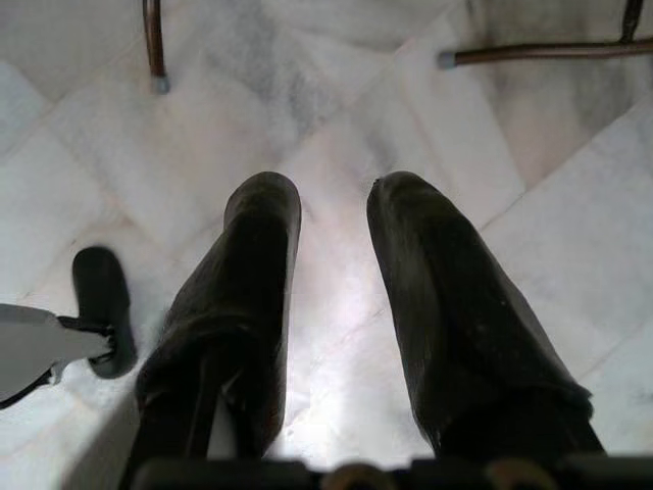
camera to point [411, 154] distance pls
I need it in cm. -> It's 69.0cm away.
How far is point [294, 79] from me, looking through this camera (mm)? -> About 659mm from the camera.
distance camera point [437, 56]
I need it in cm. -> The camera is 70.0cm from point [437, 56].
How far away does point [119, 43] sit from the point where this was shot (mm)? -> I'd estimate 608mm.
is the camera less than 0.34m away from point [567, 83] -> no
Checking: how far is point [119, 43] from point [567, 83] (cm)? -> Around 79.2cm, point to point.
